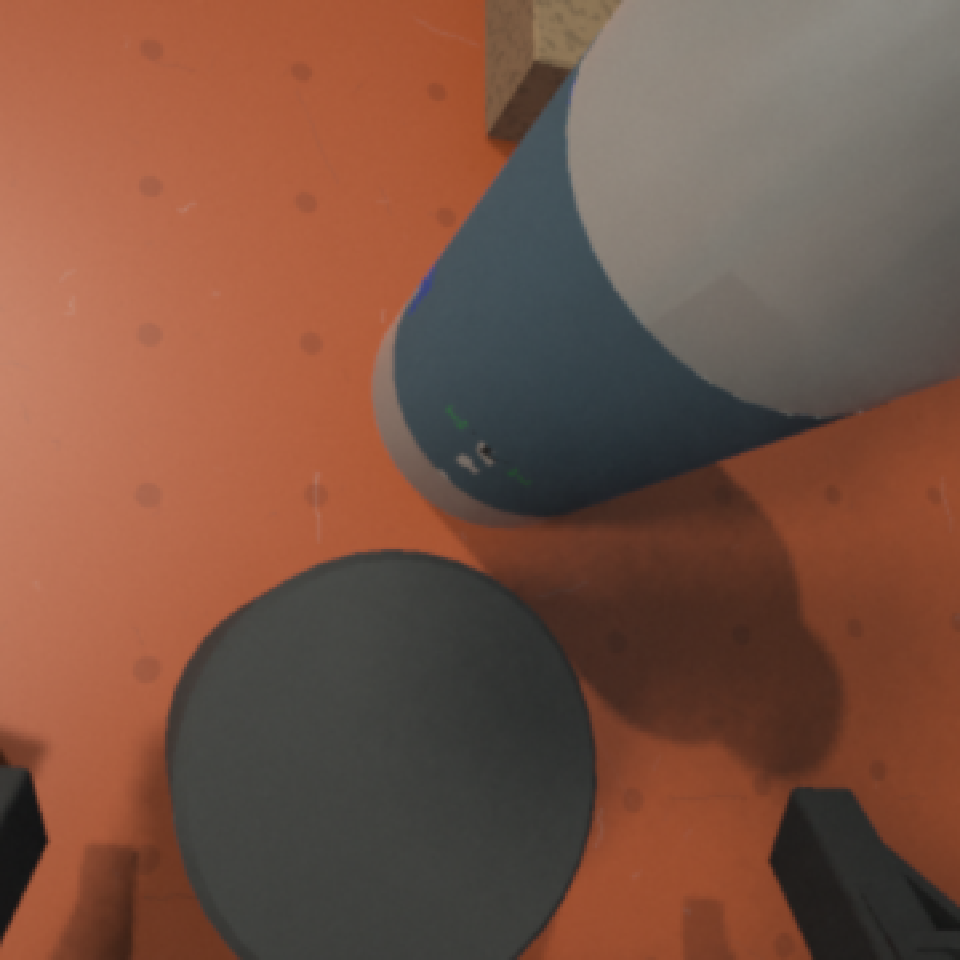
Input: side-to-side offset of the bottle from fingertips
Report lengths in centimeters. Round it. Write numbers in words.
Output: right: three centimetres
Input: Check whether pixel 105,68 sits less than 6 centimetres away from the jaw tips. Reply YES or NO.
Output: NO
Input: how far is the hand from the cylinder at the finger tips
Report lengths in centimeters. Round it. Write numbers in words.
Output: one centimetre
